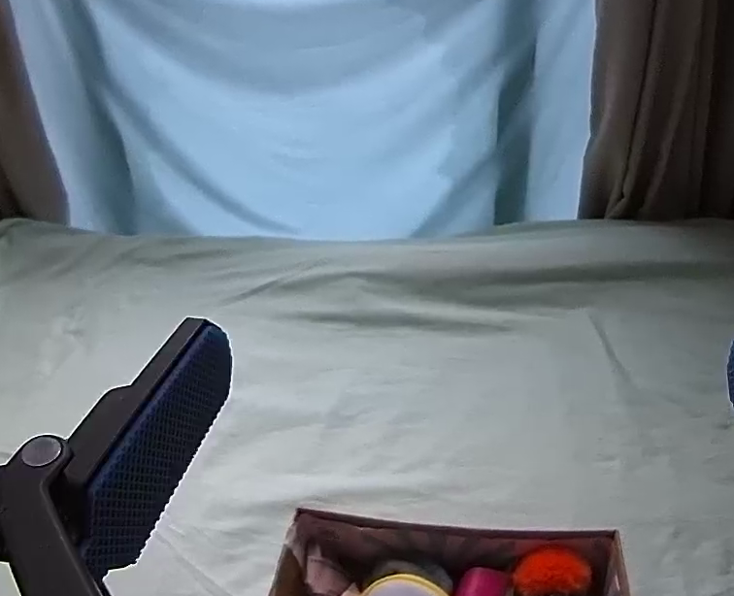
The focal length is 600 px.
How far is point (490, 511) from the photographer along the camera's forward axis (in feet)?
2.16

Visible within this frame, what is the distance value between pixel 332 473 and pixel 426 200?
23.96 inches

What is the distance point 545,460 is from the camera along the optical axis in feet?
2.32

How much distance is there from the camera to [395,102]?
102.7 centimetres

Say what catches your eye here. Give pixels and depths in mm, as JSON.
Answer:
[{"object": "pale green bedsheet", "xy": [434, 369], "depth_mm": 853}, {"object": "fluffy orange pompom", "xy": [552, 573], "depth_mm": 491}]

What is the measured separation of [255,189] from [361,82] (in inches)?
11.82

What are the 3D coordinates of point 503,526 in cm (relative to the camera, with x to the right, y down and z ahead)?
(14.3, 26.8, 63.9)

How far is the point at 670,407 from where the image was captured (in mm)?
743

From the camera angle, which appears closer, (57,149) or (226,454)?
(226,454)

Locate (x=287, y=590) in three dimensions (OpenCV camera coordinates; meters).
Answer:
(-0.083, 0.276, 0.509)

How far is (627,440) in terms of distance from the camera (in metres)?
0.71

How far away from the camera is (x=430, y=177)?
111.3 cm

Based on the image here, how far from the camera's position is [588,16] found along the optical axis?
0.87m

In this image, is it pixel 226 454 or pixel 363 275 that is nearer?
pixel 226 454

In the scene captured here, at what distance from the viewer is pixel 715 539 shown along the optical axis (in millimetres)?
568

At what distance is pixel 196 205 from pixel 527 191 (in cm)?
67.0

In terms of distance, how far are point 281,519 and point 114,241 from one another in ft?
2.45

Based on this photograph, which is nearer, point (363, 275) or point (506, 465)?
point (506, 465)
